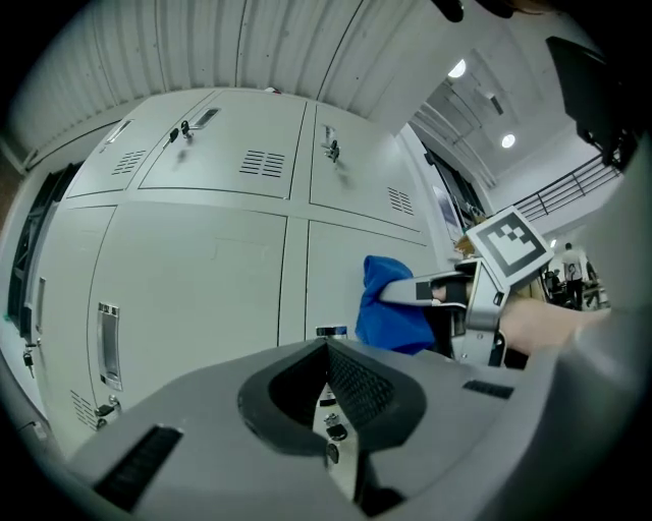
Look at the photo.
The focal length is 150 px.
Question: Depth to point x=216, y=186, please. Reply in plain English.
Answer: Looks like 18.4 centimetres.

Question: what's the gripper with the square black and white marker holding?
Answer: a blue cloth

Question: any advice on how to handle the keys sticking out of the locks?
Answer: turn them gently, don't bend them

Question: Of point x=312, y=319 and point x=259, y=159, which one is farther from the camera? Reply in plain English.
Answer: Point x=259, y=159, by depth.

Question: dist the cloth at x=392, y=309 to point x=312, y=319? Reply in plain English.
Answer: roughly 9.9 centimetres

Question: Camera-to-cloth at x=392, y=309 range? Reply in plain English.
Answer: 17.4 centimetres or so.

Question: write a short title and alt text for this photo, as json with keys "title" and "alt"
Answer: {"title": "wiping down the lockers", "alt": "fisheye view of pale metal lockers with keys in their locks, and a hand-held gripper with a square marker holding a blue cloth"}

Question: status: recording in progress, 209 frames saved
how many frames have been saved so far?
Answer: 209 frames

